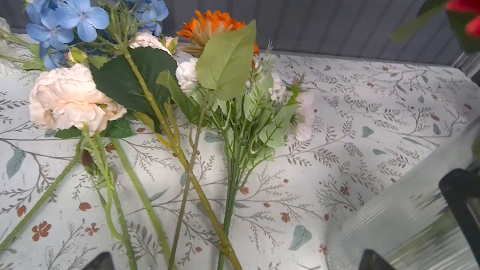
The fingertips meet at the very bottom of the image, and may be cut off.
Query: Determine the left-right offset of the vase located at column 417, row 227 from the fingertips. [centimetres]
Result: 14.0 to the right
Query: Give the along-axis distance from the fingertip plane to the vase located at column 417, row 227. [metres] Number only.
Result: 0.072
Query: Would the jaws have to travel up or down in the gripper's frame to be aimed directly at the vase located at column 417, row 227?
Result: down
